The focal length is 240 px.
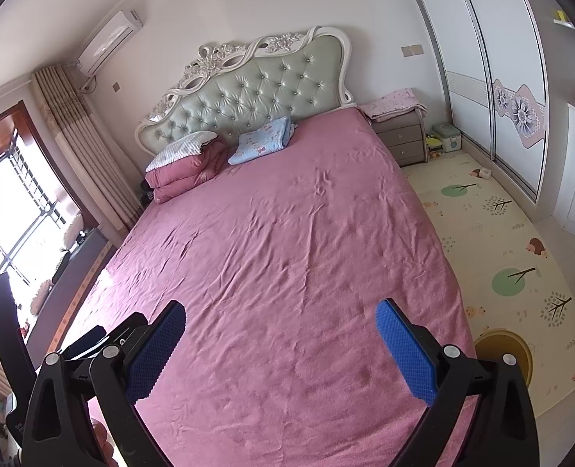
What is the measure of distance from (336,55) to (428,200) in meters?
1.25

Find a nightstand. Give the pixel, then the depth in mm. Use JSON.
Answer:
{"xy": [401, 138], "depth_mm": 1568}

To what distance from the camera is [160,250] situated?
117.6 cm

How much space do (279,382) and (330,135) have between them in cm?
133.3

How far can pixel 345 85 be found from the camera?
1.66 metres

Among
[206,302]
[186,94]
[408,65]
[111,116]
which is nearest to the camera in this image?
[206,302]

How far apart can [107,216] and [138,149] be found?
816 mm

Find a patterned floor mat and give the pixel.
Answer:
(508, 245)

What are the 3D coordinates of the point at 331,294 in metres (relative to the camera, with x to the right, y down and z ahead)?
(0.111, 0.153, 0.577)

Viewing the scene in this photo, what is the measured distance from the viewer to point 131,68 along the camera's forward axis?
1563mm

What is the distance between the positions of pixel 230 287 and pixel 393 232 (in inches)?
20.76

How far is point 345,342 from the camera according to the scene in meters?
0.47

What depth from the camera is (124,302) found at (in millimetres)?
938

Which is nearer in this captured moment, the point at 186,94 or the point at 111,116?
the point at 186,94

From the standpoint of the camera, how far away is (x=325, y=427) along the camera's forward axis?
13.23 inches

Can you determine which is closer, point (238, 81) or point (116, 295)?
point (116, 295)

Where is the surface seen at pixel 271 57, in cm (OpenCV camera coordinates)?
(-11.4, -136.2, 148.5)

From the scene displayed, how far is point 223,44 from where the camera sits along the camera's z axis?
4.765 feet

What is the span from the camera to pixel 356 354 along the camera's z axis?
1.428ft
